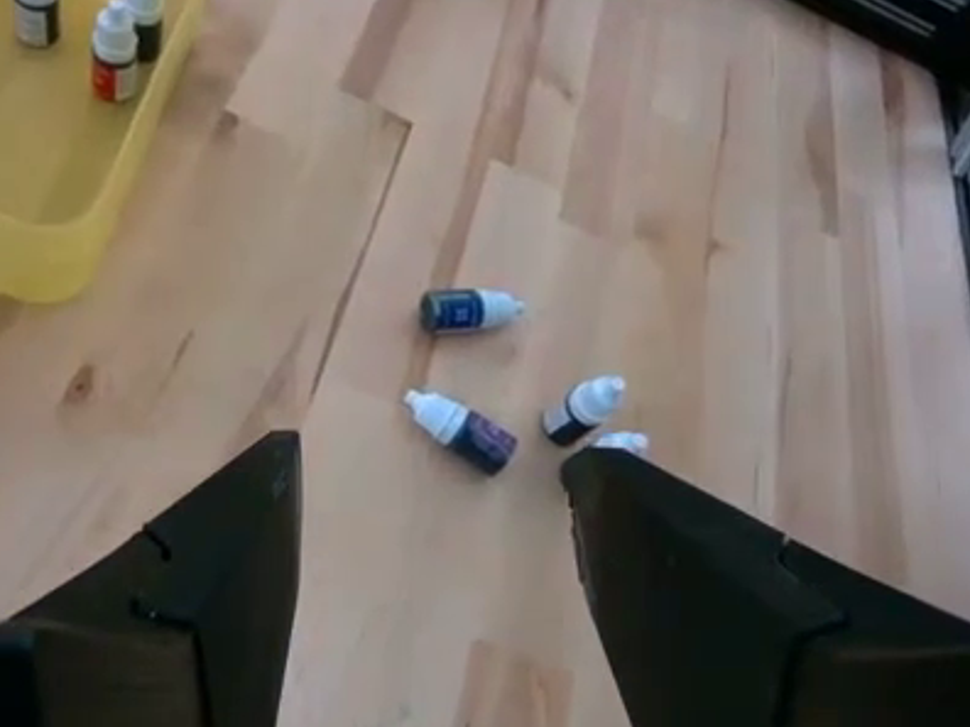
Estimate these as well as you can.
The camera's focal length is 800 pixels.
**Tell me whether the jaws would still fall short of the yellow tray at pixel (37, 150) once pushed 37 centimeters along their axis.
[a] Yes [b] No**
b

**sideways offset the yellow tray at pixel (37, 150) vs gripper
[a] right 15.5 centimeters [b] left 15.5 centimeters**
b

